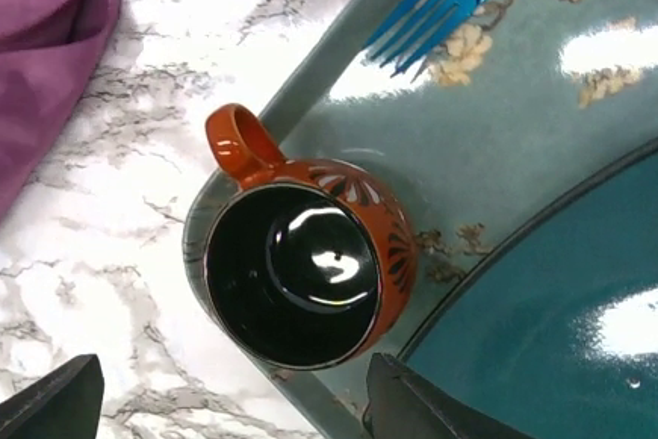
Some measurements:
Along where the gripper points, the separation between its tips and the cup is 9.7 centimetres.
Seen from the wrist camera, the cup is offset from the fingertips by 3.0 centimetres right.
